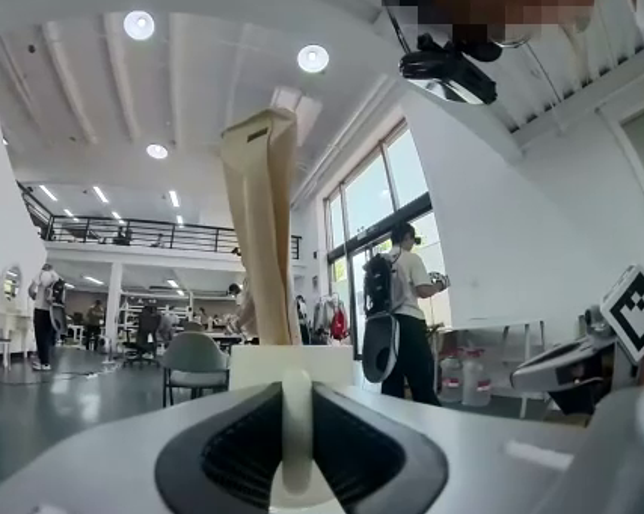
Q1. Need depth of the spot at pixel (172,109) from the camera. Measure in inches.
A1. 183.3 in

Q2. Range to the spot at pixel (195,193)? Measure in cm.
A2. 657.5 cm

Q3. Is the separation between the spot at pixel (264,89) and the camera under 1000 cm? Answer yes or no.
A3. yes

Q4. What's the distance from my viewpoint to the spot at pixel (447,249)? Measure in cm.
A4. 290.0 cm

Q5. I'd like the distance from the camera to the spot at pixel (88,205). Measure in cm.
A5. 608.7 cm

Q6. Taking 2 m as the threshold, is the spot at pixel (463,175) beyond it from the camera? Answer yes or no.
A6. yes

